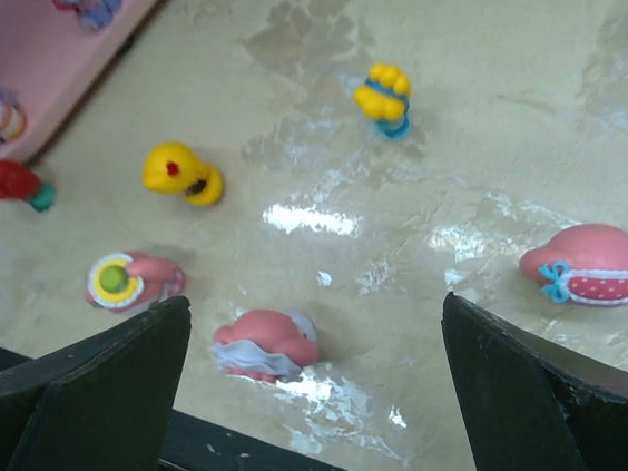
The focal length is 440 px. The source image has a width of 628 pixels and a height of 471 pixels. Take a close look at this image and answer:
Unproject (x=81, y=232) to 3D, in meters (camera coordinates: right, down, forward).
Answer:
(-0.184, -0.003, 0.346)

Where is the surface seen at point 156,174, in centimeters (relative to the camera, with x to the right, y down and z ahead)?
(-9.5, -3.7, 26.5)

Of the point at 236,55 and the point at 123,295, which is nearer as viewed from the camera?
the point at 123,295

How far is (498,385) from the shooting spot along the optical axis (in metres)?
0.10

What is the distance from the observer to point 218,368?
28.7 cm

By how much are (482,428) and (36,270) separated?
1.194 ft

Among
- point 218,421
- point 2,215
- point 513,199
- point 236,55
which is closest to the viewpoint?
point 513,199

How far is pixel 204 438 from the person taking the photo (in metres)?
0.28

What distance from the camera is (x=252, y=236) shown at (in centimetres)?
29.8

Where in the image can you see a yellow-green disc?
[130, 282]

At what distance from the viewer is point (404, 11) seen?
11.59 inches

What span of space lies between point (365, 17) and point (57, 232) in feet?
0.95

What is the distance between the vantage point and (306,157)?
0.974 feet

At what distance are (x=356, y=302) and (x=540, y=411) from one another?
186 millimetres

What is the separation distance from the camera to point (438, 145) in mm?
270

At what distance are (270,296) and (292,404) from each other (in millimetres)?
69

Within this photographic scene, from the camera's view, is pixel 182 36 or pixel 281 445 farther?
pixel 182 36

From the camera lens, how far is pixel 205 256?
30.7cm
